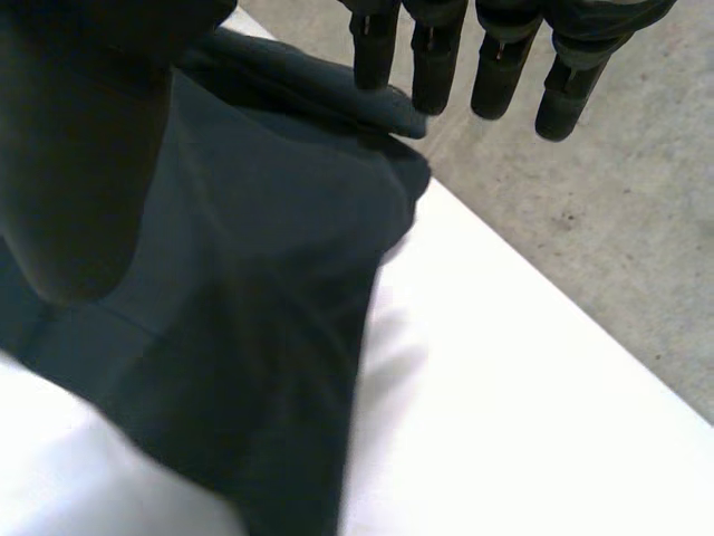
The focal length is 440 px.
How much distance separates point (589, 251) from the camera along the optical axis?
552 mm

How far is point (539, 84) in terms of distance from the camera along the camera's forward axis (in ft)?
1.81

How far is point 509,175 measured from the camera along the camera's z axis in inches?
23.38

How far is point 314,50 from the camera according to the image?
2.447 ft

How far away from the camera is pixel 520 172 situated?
584mm

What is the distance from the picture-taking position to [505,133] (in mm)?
588
